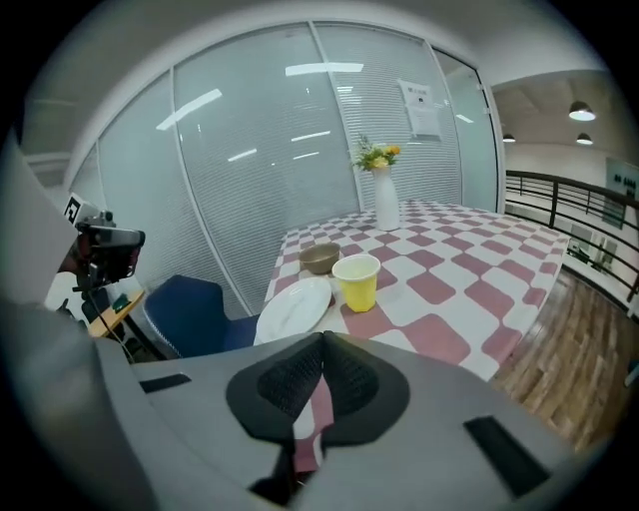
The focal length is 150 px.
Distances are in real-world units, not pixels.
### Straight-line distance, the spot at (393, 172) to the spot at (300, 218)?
approx. 79.1 cm

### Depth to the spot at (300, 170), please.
approx. 92.8 cm

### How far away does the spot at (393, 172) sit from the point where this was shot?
approx. 100.5 cm

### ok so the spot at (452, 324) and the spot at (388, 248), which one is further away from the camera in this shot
the spot at (388, 248)

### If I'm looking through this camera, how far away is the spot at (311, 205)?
approx. 102.3 cm

